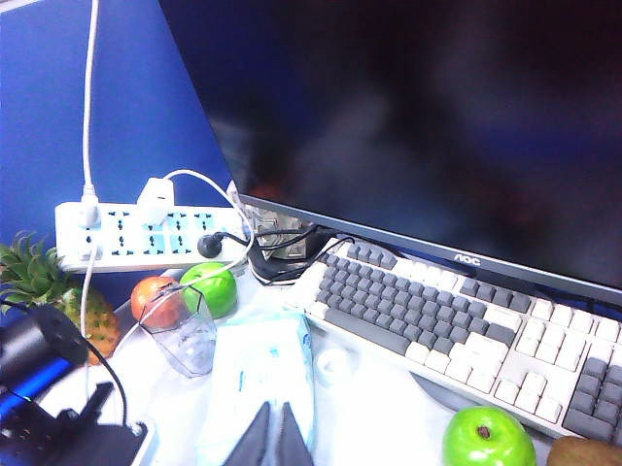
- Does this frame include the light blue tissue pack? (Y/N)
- Y
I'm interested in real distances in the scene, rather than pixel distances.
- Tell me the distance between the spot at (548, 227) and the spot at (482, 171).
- about 0.063m
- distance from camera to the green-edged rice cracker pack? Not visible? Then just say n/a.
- n/a
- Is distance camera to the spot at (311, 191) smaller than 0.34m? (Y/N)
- N
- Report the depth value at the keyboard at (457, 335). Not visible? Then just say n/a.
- about 0.491m
